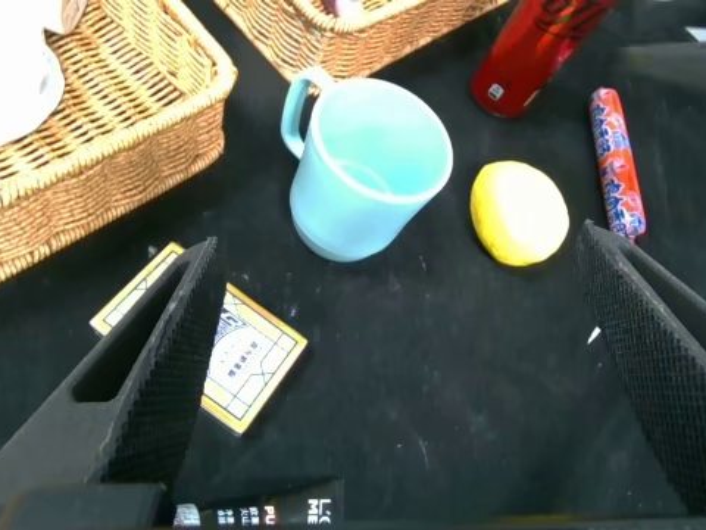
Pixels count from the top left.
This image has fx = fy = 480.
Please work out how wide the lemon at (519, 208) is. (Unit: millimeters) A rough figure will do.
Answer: ~63 mm
